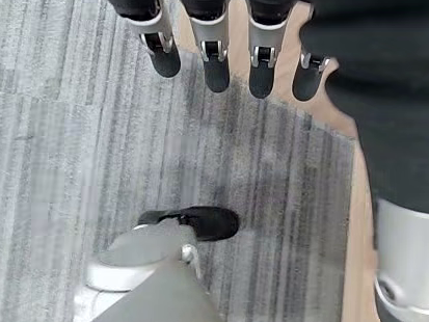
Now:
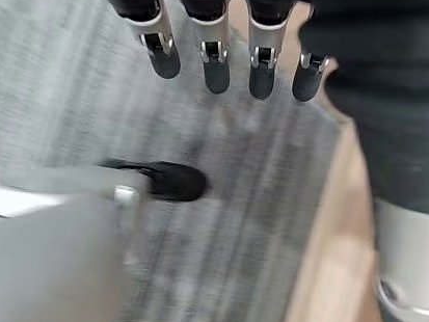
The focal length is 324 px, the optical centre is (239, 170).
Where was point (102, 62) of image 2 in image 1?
[126, 127]
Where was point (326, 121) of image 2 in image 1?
[336, 139]
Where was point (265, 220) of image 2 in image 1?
[299, 242]
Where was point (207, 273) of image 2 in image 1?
[256, 302]
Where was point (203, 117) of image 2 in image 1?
[223, 159]
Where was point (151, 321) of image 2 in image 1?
out of view
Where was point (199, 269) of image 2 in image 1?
[247, 300]
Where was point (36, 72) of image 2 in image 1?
[73, 147]
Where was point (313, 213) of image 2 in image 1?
[344, 226]
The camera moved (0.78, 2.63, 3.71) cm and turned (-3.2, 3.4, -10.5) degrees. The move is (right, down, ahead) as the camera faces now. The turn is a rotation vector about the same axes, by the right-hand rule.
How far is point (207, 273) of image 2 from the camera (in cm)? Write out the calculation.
In image 1: (256, 302)
Lens distortion: small
With the camera's turn undone = (256, 302) rotated by (3.2, -3.4, 10.5) degrees = (214, 281)
Parallax in y = 281 - 273 = 8 px, too small to triangulate
Estimated depth ≈ 58.9 cm
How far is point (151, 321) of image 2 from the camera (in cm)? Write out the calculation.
In image 1: out of view, so can't triangulate
Estimated depth ≈ 56.2 cm
